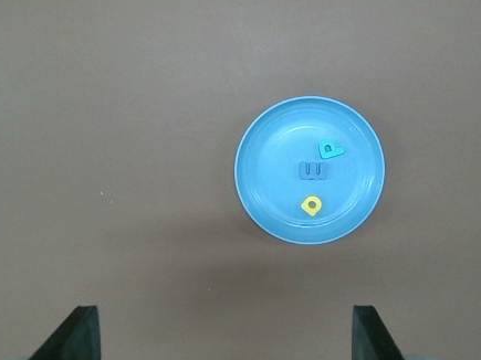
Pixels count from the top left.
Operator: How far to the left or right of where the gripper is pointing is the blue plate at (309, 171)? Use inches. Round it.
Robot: Right: 3 inches
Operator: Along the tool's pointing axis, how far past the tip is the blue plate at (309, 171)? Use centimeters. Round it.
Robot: 42 centimeters
